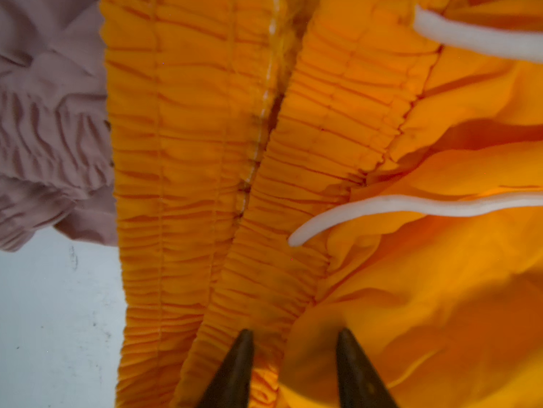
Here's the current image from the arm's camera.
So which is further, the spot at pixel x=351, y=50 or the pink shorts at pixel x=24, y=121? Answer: The pink shorts at pixel x=24, y=121.
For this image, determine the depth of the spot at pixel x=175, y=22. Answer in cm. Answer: 7.3 centimetres.
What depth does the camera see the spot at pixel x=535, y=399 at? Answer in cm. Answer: 8.4 centimetres.
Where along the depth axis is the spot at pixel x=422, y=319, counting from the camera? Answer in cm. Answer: 8.6 centimetres.
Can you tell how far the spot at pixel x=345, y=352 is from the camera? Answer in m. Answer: 0.076 metres.
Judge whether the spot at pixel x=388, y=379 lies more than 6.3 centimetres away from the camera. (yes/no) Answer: Yes.
